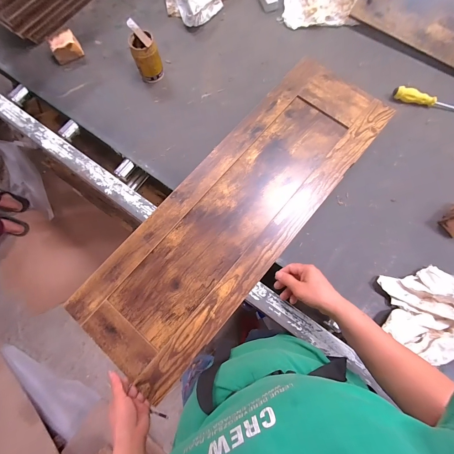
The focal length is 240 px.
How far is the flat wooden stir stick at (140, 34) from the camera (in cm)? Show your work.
Endpoints: (127, 20), (150, 45)
Actual span ≈ 8.2 cm
Apparent span = √((150 - 127)² + (45 - 20)²) = 34 px
Depth = focal length · actual span / apparent span = 240 · 8.2 / 34 = 57.9 cm
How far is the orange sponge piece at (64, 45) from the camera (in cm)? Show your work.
Endpoints: (58, 33), (72, 61)
Actual span ≈ 8.5 cm
Apparent span = √((72 - 58)² + (61 - 33)²) = 31 px
Depth = focal length · actual span / apparent span = 240 · 8.5 / 31 = 65.8 cm
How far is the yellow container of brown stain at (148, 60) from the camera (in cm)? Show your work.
Endpoints: (133, 33), (149, 83)
Actual span ≈ 13.0 cm
Apparent span = √((149 - 133)² + (83 - 33)²) = 52 px
Depth = focal length · actual span / apparent span = 240 · 13.0 / 52 = 60.0 cm
